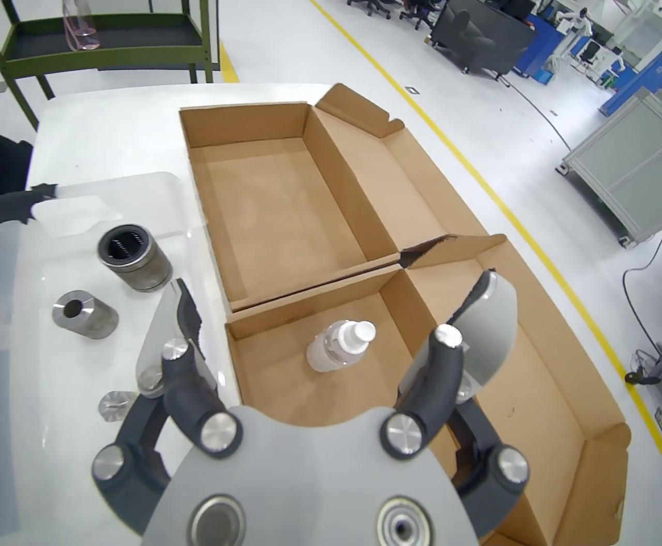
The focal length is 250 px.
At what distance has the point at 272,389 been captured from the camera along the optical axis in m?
0.27

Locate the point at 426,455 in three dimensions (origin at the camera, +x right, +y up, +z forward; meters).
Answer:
(0.023, -0.044, 0.053)

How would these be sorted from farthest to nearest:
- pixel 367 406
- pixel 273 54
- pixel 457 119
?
pixel 457 119
pixel 273 54
pixel 367 406

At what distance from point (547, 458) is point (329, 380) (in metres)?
0.27

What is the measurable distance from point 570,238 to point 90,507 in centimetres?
237.2

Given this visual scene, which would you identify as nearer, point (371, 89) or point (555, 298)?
point (555, 298)

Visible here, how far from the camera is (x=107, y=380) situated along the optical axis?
24.2 cm

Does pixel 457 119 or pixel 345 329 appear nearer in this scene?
pixel 345 329

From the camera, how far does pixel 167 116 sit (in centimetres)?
43.1

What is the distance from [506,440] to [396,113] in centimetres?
198.0

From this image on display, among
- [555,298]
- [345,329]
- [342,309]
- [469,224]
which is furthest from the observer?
[555,298]

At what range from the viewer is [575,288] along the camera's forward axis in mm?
1356

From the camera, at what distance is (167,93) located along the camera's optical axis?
18.04 inches

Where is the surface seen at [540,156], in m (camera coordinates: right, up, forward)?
(1.851, 0.900, 1.997)

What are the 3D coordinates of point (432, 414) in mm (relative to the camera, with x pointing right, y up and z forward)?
(29, -41, 65)

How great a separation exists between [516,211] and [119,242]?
1975 millimetres

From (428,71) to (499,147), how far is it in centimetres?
104.9

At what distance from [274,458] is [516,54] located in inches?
151.93

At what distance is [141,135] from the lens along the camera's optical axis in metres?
0.40

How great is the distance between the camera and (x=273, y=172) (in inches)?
16.22

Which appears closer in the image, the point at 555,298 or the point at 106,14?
the point at 106,14

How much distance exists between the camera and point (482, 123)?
200.4 cm

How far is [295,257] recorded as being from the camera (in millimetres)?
349
